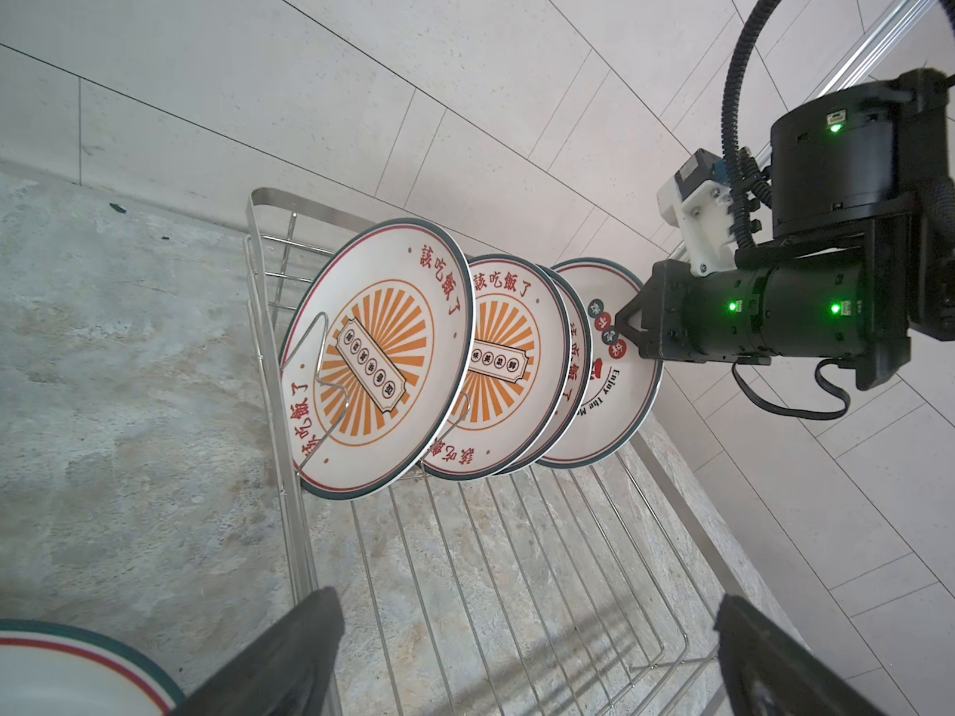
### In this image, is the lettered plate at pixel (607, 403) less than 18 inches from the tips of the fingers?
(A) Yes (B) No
(A) Yes

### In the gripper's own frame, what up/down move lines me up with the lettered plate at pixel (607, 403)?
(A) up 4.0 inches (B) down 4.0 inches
(B) down 4.0 inches

